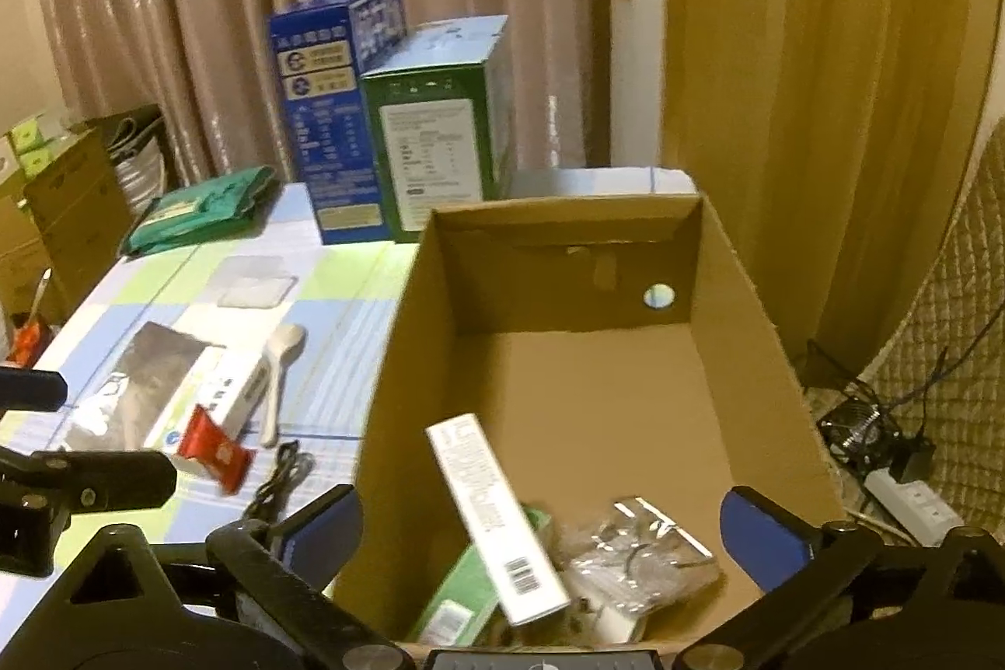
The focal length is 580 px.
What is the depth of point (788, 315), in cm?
89.9
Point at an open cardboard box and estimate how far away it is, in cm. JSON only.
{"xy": [762, 350], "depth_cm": 32.0}
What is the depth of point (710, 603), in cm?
31.9
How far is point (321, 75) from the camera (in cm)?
50.9
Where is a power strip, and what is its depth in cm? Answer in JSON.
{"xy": [910, 500], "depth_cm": 65.3}
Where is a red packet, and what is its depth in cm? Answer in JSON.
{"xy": [213, 449], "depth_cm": 38.5}
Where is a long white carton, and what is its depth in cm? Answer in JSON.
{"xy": [497, 523], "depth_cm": 26.5}
